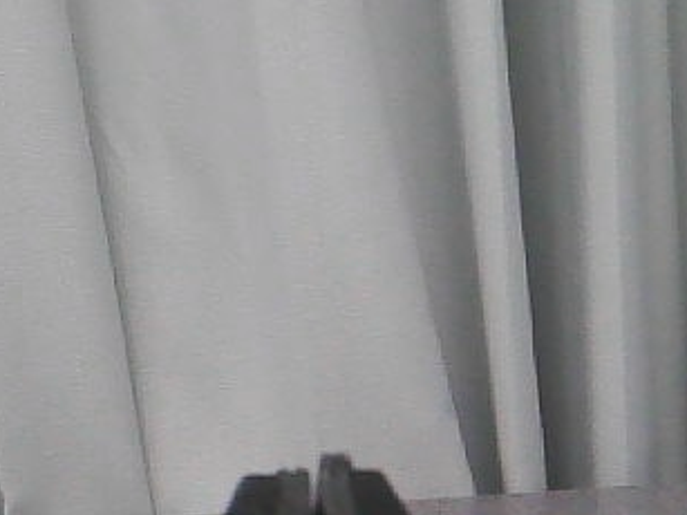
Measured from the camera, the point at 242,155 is 636 mm away.
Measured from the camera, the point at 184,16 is 632 mm away.
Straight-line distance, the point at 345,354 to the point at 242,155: 131 mm.
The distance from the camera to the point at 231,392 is 650 mm.
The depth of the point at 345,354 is 643 mm.
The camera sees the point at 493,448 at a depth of 667 mm.
